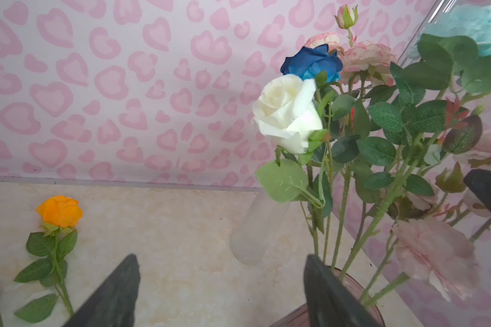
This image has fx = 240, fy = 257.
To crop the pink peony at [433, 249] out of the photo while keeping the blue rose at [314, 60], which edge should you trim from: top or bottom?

bottom

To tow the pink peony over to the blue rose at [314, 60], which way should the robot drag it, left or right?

left

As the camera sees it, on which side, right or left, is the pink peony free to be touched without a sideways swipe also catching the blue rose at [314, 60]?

right

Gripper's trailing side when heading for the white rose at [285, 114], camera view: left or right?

left

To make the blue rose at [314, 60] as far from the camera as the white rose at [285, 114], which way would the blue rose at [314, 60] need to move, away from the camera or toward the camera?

toward the camera

